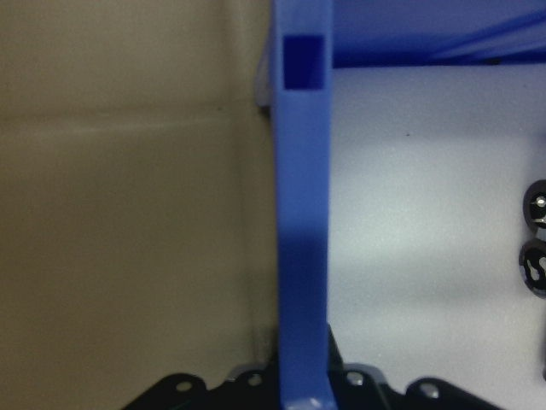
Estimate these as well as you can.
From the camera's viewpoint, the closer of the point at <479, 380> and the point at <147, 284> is the point at <147, 284>.
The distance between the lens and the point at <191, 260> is 24 cm.
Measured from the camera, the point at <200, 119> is 22 cm away.
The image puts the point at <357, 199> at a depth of 24 cm.
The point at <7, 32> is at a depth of 20 cm.
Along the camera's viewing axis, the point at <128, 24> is 21 cm out.
